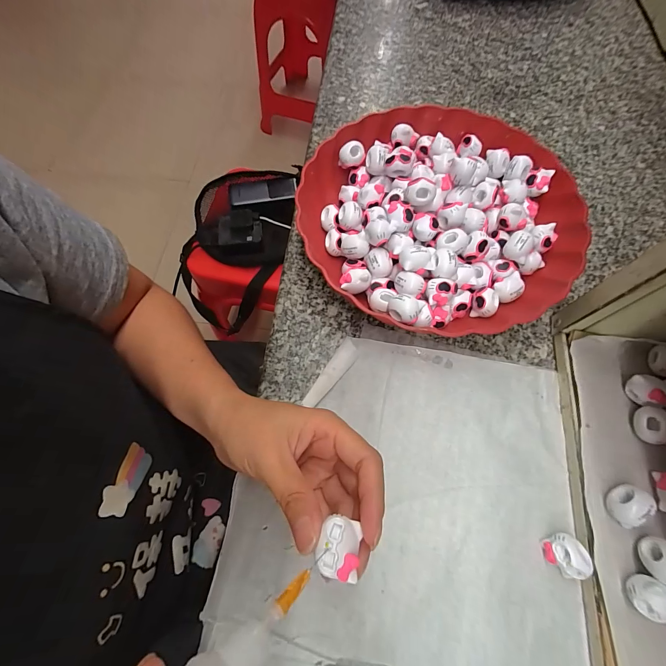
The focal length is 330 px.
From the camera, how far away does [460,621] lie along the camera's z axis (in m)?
0.209

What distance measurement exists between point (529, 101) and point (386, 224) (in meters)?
0.311

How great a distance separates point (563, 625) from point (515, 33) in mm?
665

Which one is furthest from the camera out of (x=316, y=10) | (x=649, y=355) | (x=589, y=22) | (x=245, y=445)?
(x=316, y=10)

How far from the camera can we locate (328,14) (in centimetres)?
109.0

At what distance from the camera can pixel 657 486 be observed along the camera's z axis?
218 mm

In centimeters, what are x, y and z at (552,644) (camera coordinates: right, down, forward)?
(13.7, 19.5, 20.4)

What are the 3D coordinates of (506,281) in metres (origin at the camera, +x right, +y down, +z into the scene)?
(0.149, -0.044, 0.281)

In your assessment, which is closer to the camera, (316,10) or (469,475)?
(469,475)

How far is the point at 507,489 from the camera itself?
23.7 cm

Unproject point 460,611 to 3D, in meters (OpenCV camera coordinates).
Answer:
(0.082, 0.180, 0.211)

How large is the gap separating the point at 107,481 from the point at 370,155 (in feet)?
1.095

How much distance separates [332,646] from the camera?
205 millimetres

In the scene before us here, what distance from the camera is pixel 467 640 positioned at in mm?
206

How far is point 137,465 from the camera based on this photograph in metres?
0.212

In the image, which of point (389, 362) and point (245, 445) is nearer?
point (245, 445)

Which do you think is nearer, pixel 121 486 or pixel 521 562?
pixel 121 486

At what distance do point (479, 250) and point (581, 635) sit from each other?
0.891ft

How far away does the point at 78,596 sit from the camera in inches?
6.77

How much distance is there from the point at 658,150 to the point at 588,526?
0.417 metres

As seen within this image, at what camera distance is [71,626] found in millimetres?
168

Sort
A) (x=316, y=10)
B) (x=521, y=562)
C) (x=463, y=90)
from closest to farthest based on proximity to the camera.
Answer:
(x=521, y=562)
(x=463, y=90)
(x=316, y=10)

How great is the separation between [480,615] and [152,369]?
0.276 metres
